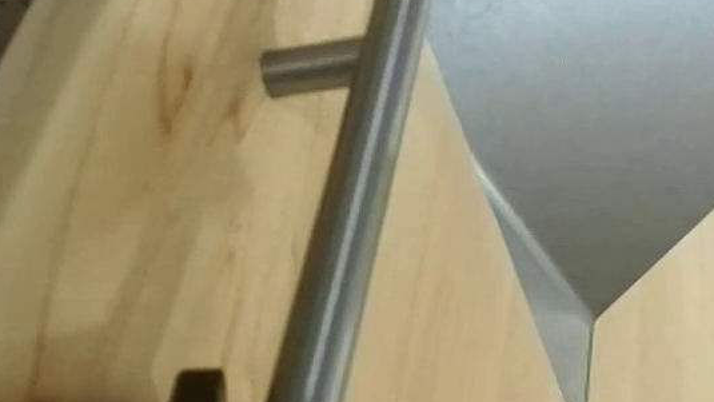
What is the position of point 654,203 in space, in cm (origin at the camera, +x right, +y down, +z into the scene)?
(14.2, 0.2, 47.6)

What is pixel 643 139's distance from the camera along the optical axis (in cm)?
45.1

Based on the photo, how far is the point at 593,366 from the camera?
521 millimetres

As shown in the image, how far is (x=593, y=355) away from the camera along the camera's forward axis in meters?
0.524

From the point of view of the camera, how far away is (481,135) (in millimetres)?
436

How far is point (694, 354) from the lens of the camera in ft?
2.206

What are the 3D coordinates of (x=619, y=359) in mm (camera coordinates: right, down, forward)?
(149, 91, 556)

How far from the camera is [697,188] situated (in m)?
0.474

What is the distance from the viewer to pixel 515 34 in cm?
40.8

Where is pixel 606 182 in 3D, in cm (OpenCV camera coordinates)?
(11.5, -0.8, 46.4)

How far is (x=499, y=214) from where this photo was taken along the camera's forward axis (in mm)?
460

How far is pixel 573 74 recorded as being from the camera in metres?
0.424
